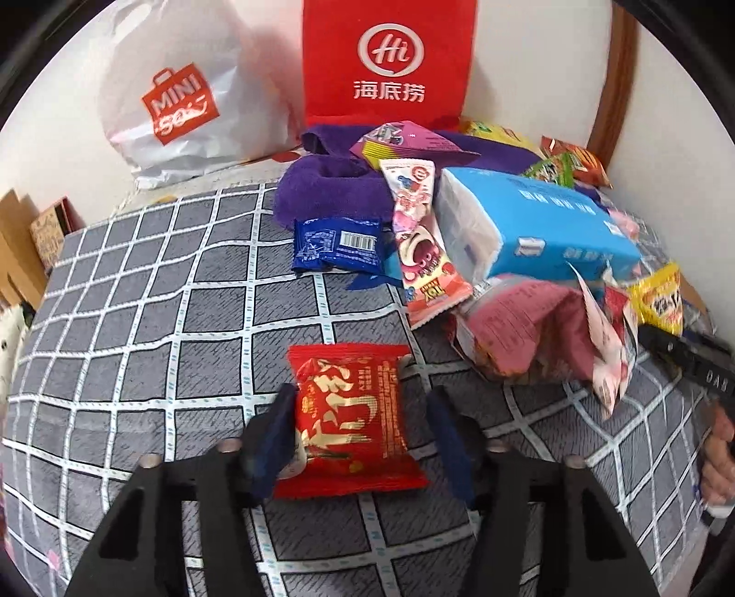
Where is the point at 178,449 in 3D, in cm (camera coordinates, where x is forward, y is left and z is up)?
(9.8, 8.3, -5.9)

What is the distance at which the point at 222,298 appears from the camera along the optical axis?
15.4cm

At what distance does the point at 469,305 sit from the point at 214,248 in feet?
0.568

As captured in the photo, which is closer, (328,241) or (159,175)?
(328,241)

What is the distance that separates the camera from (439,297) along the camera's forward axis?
0.136 m

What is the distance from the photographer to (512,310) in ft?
0.329

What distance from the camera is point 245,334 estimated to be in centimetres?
14.0

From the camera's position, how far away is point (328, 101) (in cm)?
29.0

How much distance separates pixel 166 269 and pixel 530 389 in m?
0.247

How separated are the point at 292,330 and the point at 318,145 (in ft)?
0.807

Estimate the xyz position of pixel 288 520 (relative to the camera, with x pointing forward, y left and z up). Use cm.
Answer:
(8.4, 2.8, -7.6)

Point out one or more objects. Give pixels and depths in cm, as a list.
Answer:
- blue packet (338, 243): 16.8 cm
- pink Lotso packet (422, 239): 14.0 cm
- red snack packet (351, 423): 9.9 cm
- grey checked cover (138, 322): 14.0 cm

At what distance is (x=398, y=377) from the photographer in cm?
11.2

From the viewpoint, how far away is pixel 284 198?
190mm

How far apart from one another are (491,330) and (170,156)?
0.397m

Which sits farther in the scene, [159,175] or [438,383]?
[159,175]

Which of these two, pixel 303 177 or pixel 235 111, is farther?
pixel 235 111

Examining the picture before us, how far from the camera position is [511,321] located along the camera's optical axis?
9.6 cm
